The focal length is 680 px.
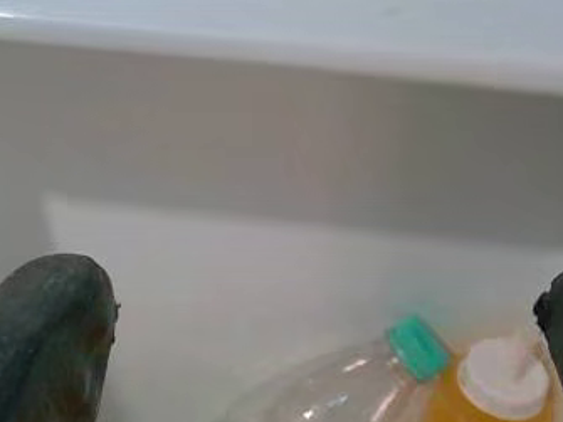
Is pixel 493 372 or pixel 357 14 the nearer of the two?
pixel 357 14

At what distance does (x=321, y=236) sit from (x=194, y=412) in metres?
0.138

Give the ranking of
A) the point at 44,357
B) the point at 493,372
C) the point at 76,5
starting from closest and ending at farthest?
the point at 44,357
the point at 76,5
the point at 493,372

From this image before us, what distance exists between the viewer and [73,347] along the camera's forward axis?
0.080m

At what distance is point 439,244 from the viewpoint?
0.293m

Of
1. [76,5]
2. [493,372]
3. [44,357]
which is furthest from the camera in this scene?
[493,372]

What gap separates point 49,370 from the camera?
72 mm

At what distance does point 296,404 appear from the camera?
1.108 ft

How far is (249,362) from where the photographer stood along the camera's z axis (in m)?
0.340

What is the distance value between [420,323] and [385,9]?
0.566ft

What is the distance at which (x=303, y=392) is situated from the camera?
1.099 feet

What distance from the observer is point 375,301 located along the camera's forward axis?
310mm

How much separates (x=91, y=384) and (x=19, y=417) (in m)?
0.025

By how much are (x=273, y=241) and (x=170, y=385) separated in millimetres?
114

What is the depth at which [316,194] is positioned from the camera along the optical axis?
0.939 ft

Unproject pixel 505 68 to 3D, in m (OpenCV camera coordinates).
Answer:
(0.054, -0.034, 0.166)

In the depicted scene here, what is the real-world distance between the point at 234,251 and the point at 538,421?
152 mm

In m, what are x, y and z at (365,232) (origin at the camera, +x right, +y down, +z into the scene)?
(0.036, 0.010, 0.294)

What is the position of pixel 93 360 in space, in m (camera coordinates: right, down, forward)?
(-0.025, 0.020, 0.089)

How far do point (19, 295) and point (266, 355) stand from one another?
0.263 meters

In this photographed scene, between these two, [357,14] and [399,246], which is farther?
[399,246]

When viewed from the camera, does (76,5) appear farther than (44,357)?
Yes

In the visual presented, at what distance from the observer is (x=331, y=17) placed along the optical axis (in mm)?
175
